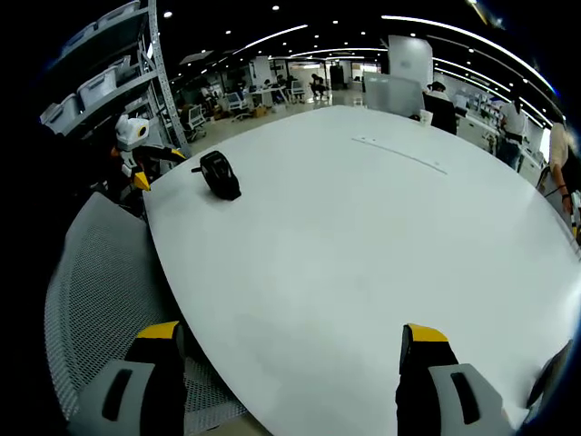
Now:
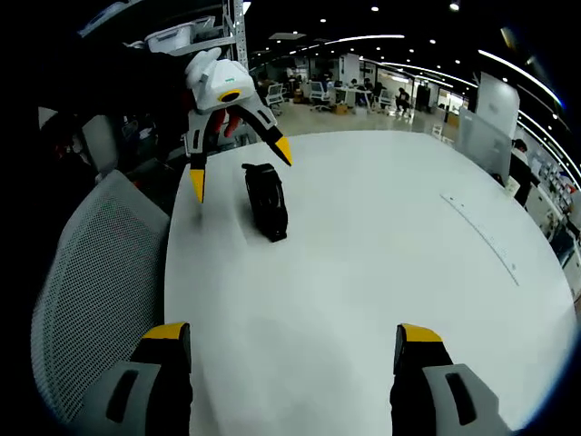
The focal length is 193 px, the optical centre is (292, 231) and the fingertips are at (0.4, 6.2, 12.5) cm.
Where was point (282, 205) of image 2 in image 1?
[232, 174]
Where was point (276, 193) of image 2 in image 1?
[226, 165]
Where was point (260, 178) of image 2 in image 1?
[211, 160]
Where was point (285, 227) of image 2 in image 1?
[238, 188]
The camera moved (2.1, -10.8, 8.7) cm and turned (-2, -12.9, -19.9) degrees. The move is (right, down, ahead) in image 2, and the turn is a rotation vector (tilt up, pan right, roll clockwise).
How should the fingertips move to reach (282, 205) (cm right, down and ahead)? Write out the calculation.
Same point in image 1: (232, 174)
Lens distortion: too large to triangulate
Depth by eye ≈ 26.5 cm
Right of the camera = (x − centre x) × depth ÷ focal length = (282 − 292) × 26.5 ÷ 193 = -1.4 cm
Down from the camera = (y − centre y) × depth ÷ focal length = (205 − 231) × 26.5 ÷ 193 = -3.6 cm
Offset = (right, down, depth) − fingertips = (-1.4, -3.6, 26.5) − (0.4, 6.2, 12.5) = (-1.8, -9.8, 14.0) cm
Between the fingers? no
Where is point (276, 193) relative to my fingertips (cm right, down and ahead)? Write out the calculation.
Same point in image 1: (226, 165)
Lens distortion: too large to triangulate
Depth by eye ≈ 25.7 cm
Right of the camera = (x − centre x) × depth ÷ focal length = (276 − 292) × 25.7 ÷ 193 = -2.1 cm
Down from the camera = (y − centre y) × depth ÷ focal length = (193 − 231) × 25.7 ÷ 193 = -5.1 cm
Offset = (right, down, depth) − fingertips = (-2.1, -5.1, 25.7) − (0.4, 6.2, 12.5) = (-2.5, -11.3, 13.2) cm
Between the fingers? no
